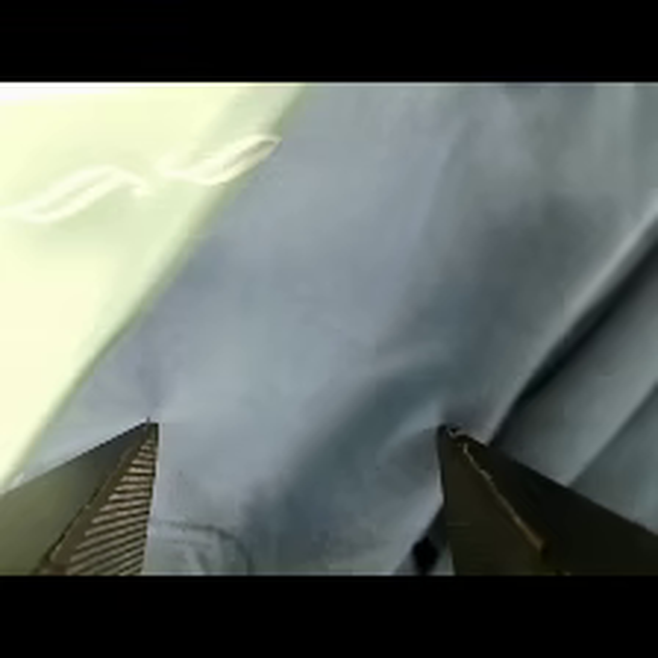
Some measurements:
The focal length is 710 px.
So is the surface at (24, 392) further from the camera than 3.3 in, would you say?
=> yes
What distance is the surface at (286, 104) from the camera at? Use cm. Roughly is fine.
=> The camera is 15 cm from the surface at (286, 104).
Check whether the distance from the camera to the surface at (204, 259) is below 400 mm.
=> yes
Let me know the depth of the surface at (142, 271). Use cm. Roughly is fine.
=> I'd say 16 cm.
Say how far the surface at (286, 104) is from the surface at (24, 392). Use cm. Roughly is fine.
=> roughly 9 cm
